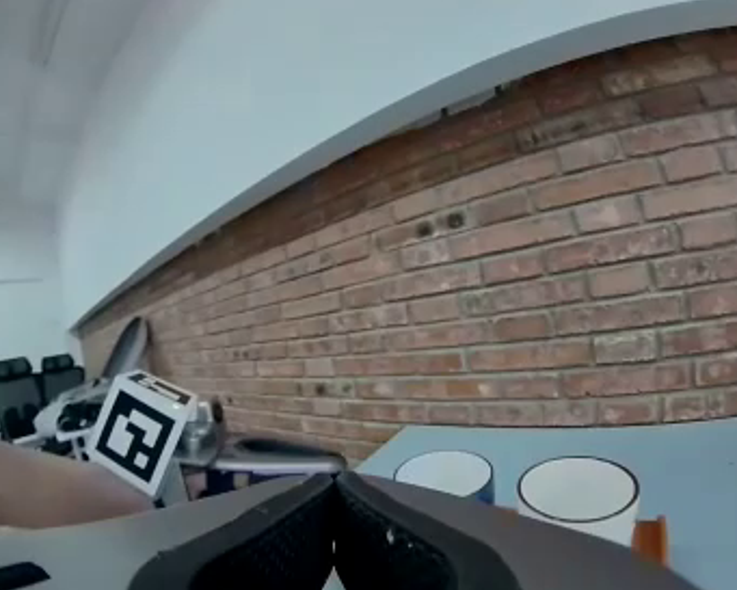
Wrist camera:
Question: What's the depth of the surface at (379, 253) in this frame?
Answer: approximately 75.6cm

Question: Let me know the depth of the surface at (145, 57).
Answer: approximately 123.7cm

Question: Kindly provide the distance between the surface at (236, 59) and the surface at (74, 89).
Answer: approximately 217.0cm

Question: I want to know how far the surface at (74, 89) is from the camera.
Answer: approximately 169.7cm

